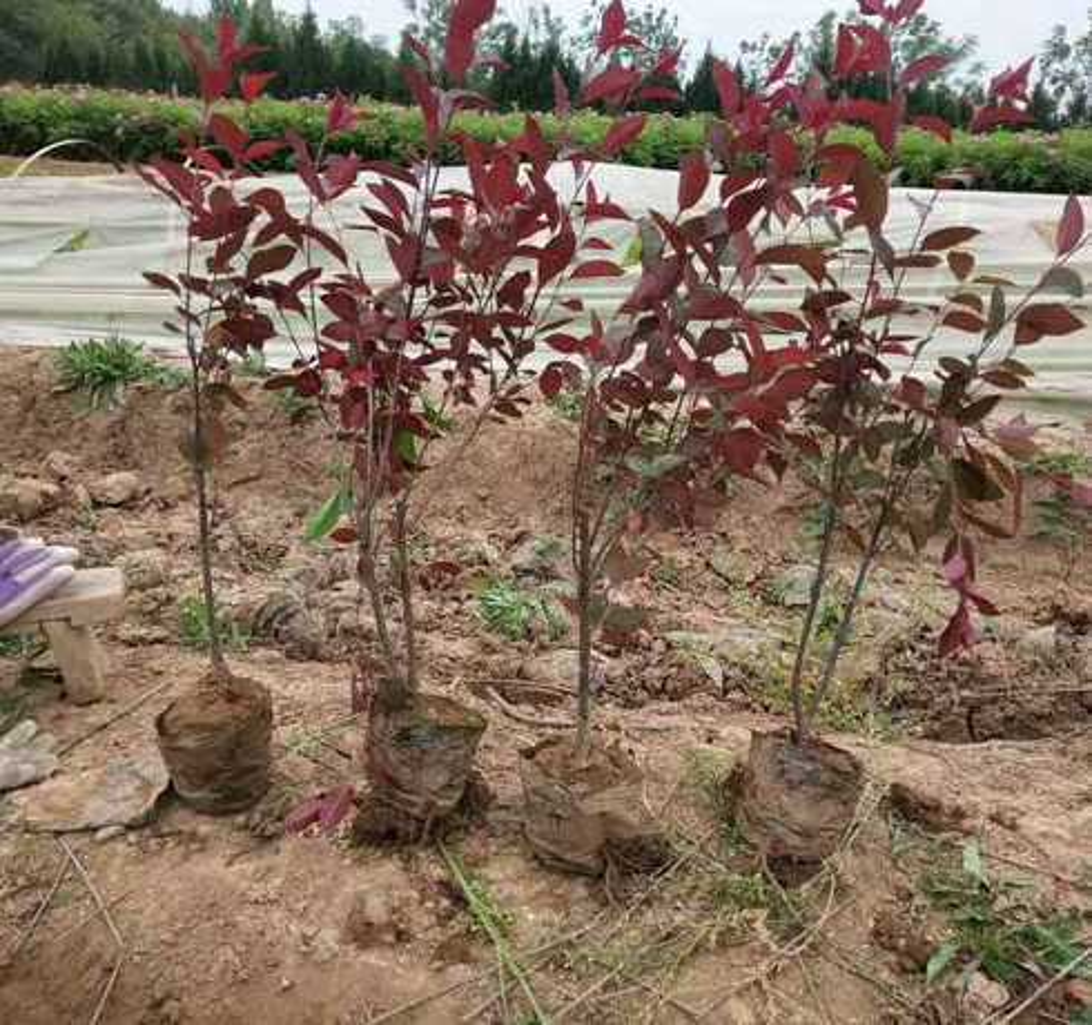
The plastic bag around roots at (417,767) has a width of 0.3 ft.
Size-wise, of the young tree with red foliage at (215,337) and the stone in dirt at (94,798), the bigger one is the young tree with red foliage.
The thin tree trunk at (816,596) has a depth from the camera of 4.6 ft.
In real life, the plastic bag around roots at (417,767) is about 0.5 ft long.
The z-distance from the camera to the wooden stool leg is 5.7 ft.
